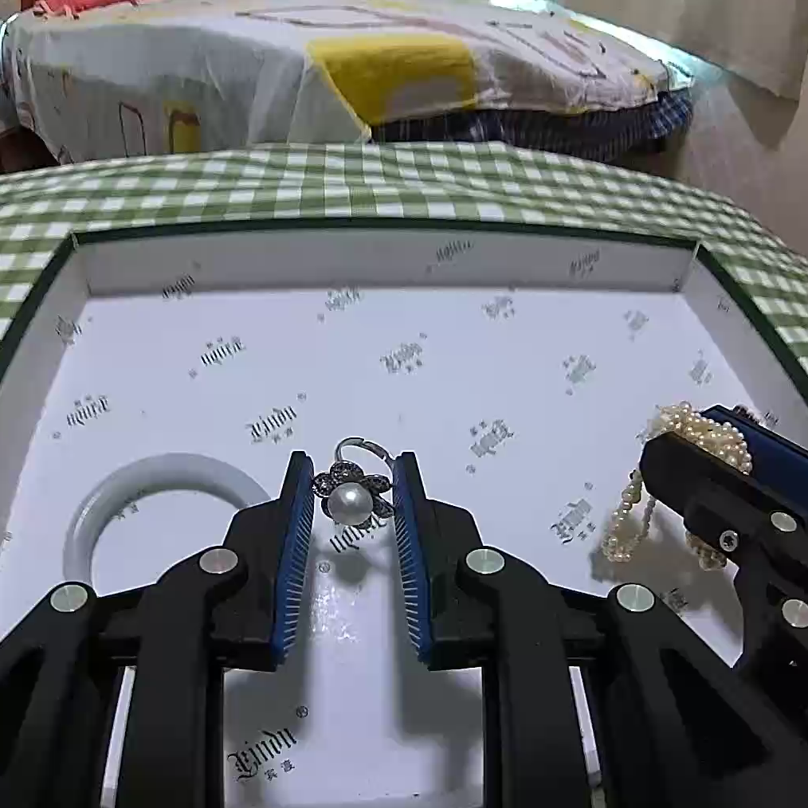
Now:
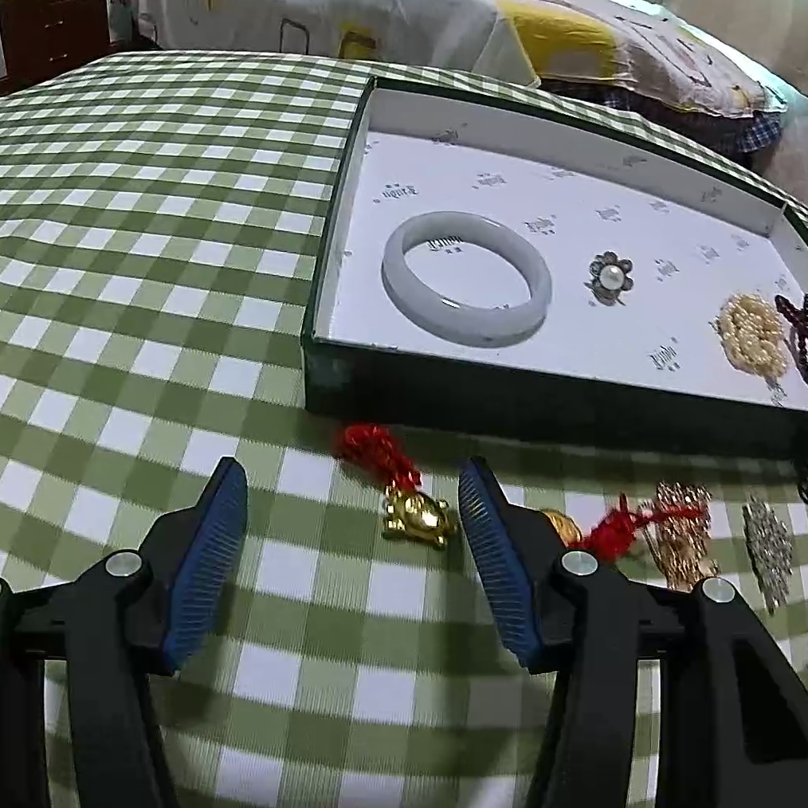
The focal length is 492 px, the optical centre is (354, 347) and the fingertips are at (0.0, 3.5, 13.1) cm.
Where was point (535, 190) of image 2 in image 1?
[291, 345]
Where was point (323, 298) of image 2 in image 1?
out of view
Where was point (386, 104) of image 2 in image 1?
[88, 271]
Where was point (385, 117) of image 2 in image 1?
[99, 279]
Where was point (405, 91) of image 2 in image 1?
[114, 241]
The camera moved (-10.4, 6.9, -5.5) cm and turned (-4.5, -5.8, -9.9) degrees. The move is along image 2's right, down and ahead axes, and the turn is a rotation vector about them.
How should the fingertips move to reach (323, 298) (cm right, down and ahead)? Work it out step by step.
Match in image 1: out of view, so can't triangulate
Depth ~ 14.5 cm
Right of the camera = (x - centre x) * depth / focal length = (323 - 354) * 14.5 / 492 = -0.9 cm
Down from the camera = (y - centre y) * depth / focal length = (298 - 347) * 14.5 / 492 = -1.4 cm
Offset = (right, down, depth) - fingertips = (-0.9, -1.4, 14.5) - (0.0, 3.5, 13.1) = (-0.9, -4.9, 1.4) cm
Between the fingers? no
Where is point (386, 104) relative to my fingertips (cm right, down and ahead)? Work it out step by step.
Match in image 1: (88, 271)
Lens distortion: too large to triangulate
Depth ~ 25.9 cm
Right of the camera ~ 1.8 cm
Down from the camera ~ -14.0 cm
Offset = (right, down, depth) - fingertips = (1.8, -14.0, 25.9) - (0.0, 3.5, 13.1) = (1.8, -17.5, 12.8) cm
Between the fingers? no
